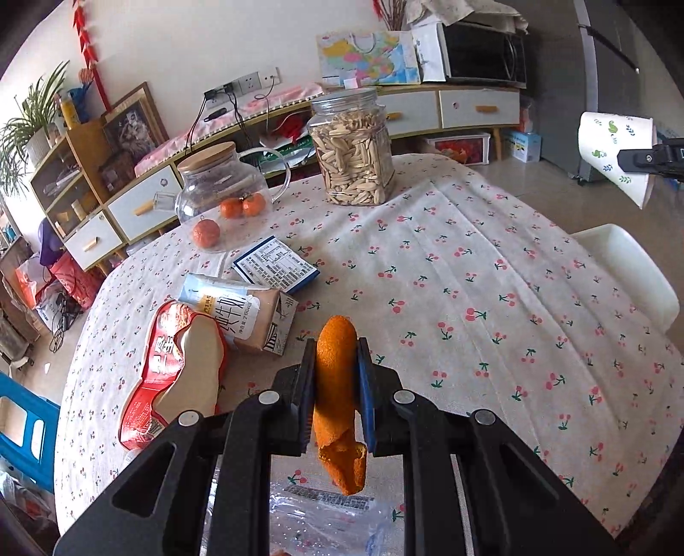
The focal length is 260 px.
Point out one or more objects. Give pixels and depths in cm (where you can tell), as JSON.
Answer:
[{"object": "small box", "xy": [276, 264], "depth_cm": 26.4}, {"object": "milk carton", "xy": [244, 312], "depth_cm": 19.6}, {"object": "red wrapper", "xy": [171, 372]}, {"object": "glass teapot", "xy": [218, 184]}, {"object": "jar", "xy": [352, 150], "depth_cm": 29.7}, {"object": "counter", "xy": [492, 300], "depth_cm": 19.6}]

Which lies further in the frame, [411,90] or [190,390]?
[411,90]

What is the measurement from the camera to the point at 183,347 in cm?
15.3

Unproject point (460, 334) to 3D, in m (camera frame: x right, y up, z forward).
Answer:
(0.095, -0.039, 0.185)

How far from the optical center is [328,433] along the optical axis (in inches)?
3.34

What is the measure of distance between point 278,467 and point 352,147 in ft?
1.098

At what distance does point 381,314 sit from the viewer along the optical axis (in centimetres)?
21.5

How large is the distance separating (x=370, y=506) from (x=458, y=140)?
125.9 centimetres

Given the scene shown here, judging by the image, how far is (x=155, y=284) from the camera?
1.090 feet

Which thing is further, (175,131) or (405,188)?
(175,131)

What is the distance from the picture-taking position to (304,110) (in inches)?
29.17

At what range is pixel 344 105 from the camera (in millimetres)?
253

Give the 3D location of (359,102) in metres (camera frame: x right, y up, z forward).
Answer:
(0.026, 0.208, 0.252)

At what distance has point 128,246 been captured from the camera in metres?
0.922

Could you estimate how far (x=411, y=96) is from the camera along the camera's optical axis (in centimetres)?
77.8

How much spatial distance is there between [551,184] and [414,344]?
1.217 m

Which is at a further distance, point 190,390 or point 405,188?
point 405,188

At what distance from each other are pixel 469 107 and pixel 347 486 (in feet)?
4.040
